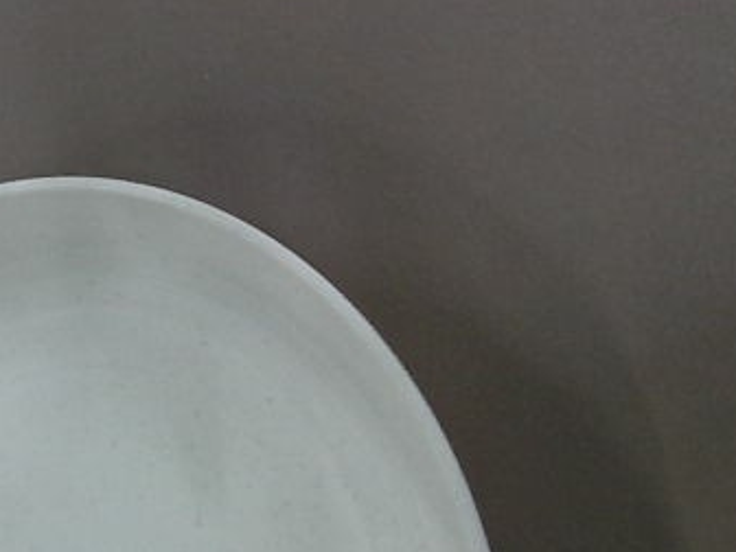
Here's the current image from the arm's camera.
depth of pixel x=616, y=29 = 0.219 m.
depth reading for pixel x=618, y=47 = 0.218 m.
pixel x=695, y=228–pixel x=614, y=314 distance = 0.023 m.
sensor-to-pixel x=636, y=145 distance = 0.214 m.
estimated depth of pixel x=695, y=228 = 0.210 m.
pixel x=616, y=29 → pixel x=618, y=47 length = 0.004 m.
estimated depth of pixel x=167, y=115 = 0.243 m.
